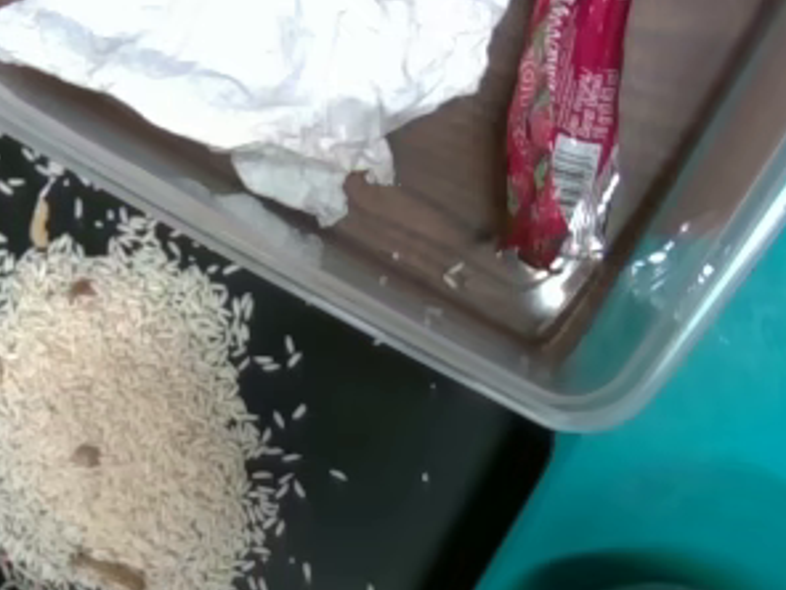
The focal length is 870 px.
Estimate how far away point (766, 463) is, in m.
0.29
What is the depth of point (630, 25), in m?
0.27
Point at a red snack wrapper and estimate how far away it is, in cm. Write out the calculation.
Location: (564, 110)
Endpoints: (510, 102), (618, 113)
Size in the image = √((618 - 510)² + (113 - 102)²) = 109 px
Actual size ≈ 3.1 cm
Distance = focal length × actual size / size in the image = 870 × 3.1 / 109 = 24.7 cm
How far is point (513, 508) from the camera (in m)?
0.29
